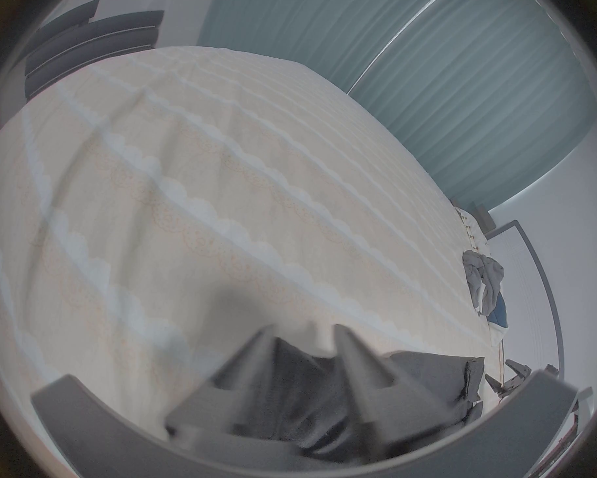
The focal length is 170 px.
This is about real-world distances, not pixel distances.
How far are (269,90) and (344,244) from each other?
12.97 inches

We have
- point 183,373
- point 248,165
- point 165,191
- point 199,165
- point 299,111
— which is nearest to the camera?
point 183,373

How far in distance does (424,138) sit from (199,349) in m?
1.681

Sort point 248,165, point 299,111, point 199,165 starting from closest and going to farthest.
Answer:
point 199,165, point 248,165, point 299,111

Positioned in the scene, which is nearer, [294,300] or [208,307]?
[208,307]

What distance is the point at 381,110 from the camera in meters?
1.038

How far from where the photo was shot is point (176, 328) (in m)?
0.074

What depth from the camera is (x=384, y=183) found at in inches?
11.99

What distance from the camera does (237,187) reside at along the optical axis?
135 mm

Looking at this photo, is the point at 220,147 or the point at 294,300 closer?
the point at 294,300

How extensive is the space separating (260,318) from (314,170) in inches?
6.79

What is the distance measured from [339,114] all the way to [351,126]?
0.164ft

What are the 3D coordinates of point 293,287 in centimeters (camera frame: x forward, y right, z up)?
(12.1, -0.4, -3.5)

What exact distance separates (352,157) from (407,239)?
0.559ft

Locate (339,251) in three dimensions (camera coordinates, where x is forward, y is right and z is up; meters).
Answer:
(0.160, 0.040, -0.012)

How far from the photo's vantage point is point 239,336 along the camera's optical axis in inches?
3.48

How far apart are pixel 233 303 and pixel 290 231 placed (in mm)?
72

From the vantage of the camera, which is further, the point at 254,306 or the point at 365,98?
the point at 365,98

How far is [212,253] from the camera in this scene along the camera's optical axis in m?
0.103

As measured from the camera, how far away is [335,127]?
31.9cm

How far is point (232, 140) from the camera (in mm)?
155

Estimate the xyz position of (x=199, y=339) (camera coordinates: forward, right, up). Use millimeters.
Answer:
(77, -55, -55)

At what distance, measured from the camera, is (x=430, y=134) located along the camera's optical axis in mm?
999
